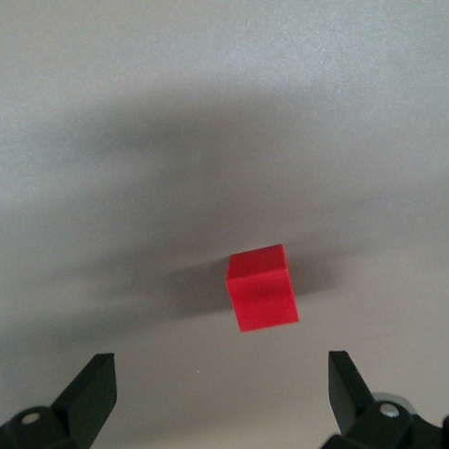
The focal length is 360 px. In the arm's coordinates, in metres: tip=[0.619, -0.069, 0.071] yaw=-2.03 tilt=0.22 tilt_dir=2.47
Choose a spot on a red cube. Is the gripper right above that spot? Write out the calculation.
Red cube: at (259, 285)
Going straight down, the gripper lands at: (230, 303)
Error right in the image ≈ 0.017 m
Error up in the image ≈ 0.011 m
Image right, in the arm's axes = (cos(yaw), sin(yaw)) = (cos(-2.03), sin(-2.03)) = (-0.443, -0.896)
Image up, in the arm's axes = (-sin(yaw), cos(yaw)) = (0.896, -0.443)
Move = error right · image right + error up · image up = 0.017 · (-0.443, -0.896) + 0.011 · (0.896, -0.443) = (0.002, -0.020) m
New position = tip + move = (0.619, -0.069) + (0.002, -0.020) = (0.621, -0.089) m
Distance to move = √(0.002² + (-0.020)²) = 0.02010 m
Lined up (within 0.02 m)? 0.02010 ≥ 0.02, so no
